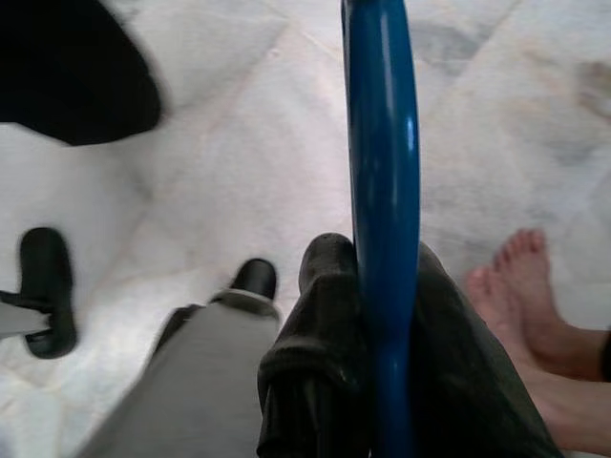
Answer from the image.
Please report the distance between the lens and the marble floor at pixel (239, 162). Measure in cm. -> 59.4 centimetres or so.
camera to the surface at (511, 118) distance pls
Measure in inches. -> It's 25.3 inches away.
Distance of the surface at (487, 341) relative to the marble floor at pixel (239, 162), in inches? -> Around 22.1 inches, point to point.
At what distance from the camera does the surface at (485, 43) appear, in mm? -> It's about 633 millimetres away.
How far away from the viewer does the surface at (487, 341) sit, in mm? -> About 60 millimetres from the camera.
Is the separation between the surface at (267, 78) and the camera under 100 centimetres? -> Yes
